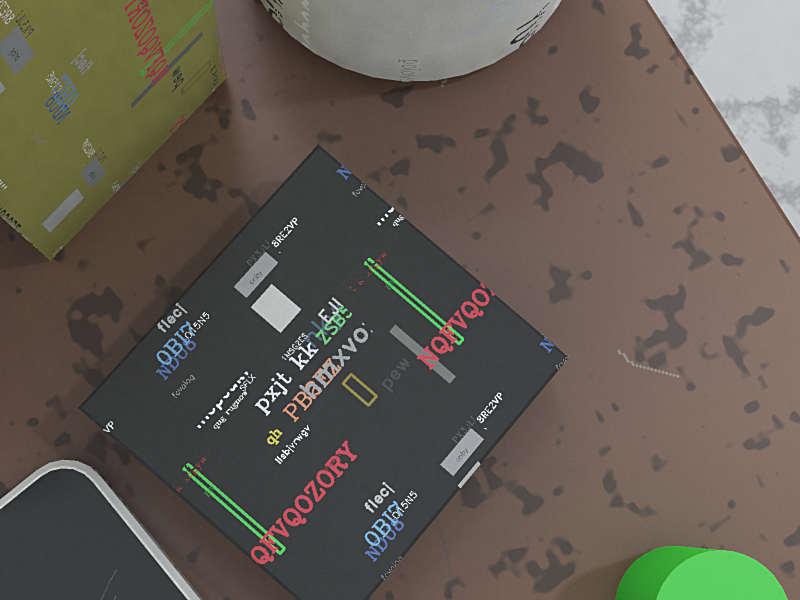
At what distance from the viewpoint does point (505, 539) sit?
304 mm

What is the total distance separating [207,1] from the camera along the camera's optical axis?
267 millimetres

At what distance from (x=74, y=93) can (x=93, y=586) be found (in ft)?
0.37

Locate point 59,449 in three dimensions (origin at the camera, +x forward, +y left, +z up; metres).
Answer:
(0.300, 0.081, -0.035)

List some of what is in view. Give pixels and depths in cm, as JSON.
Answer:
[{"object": "box", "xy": [325, 385], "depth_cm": 27.9}]

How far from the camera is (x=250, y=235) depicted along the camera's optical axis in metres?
0.28

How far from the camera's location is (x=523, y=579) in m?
0.30

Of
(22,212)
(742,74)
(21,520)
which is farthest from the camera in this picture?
(742,74)

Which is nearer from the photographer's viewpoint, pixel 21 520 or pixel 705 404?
pixel 21 520

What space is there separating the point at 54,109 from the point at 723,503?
7.16 inches

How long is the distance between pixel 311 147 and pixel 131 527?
4.02 inches

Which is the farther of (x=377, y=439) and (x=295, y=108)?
(x=295, y=108)

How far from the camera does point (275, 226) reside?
11.19 inches

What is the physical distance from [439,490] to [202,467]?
5.2 centimetres

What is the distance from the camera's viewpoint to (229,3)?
12.63 inches

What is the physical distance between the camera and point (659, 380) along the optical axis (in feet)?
1.03

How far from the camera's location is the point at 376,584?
0.27m

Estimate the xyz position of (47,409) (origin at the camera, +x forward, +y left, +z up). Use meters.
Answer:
(0.301, 0.084, -0.026)
